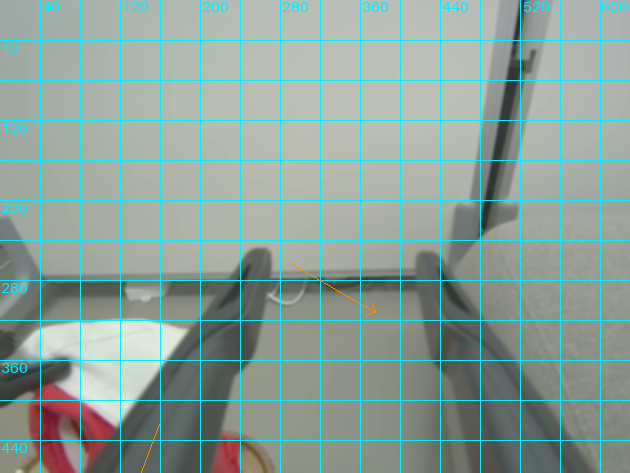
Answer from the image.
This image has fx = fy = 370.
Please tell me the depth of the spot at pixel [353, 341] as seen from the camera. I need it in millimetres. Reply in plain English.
Approximately 717 mm.
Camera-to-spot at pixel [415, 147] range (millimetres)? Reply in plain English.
Close to 633 mm.
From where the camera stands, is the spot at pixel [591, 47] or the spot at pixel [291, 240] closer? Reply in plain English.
Going with the spot at pixel [591, 47].
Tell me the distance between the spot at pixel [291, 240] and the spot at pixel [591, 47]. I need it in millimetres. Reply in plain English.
Roughly 605 mm.
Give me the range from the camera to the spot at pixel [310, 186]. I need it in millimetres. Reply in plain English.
I'd say 690 mm.
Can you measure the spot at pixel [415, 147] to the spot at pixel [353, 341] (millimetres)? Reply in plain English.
roughly 386 mm
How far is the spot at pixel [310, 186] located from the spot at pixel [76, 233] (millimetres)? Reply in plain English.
Around 503 mm.
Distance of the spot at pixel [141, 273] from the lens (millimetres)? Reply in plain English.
837 mm, roughly.
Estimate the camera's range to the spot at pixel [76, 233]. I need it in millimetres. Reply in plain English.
It's 794 mm away.
